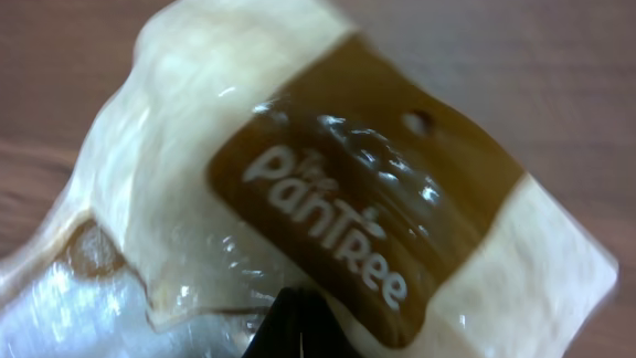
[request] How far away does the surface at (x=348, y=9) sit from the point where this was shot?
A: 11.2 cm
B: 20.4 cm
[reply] A
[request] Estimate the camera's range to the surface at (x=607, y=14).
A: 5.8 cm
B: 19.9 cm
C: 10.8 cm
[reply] C
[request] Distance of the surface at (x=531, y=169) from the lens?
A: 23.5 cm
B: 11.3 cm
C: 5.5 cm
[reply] B
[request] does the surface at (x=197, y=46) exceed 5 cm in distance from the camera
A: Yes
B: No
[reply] A
